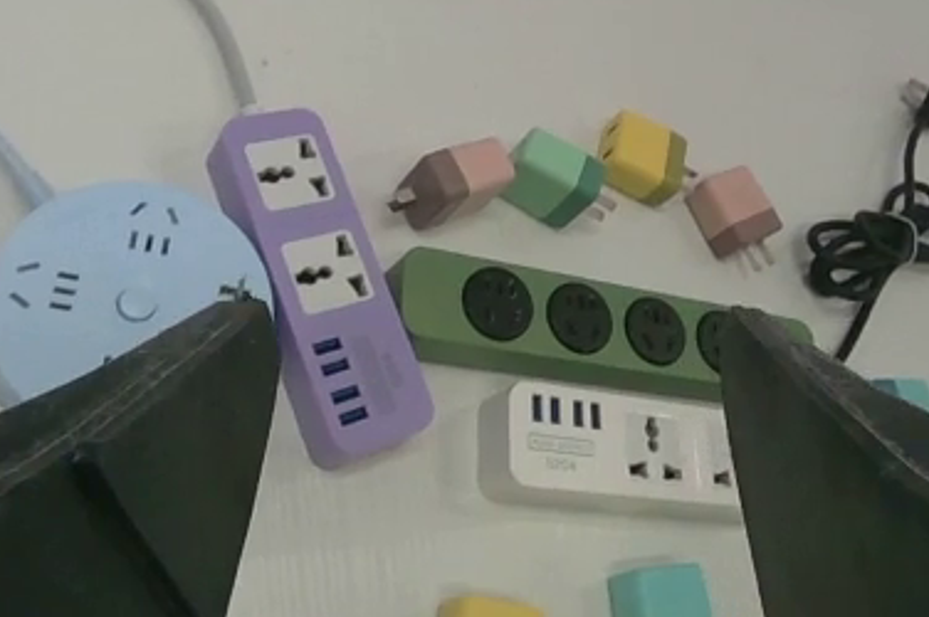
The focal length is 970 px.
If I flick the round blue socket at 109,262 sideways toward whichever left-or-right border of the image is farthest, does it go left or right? right
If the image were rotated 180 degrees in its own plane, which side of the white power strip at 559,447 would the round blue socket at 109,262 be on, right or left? right
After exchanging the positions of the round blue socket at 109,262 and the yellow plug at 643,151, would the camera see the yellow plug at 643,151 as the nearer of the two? yes
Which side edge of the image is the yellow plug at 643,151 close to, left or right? right
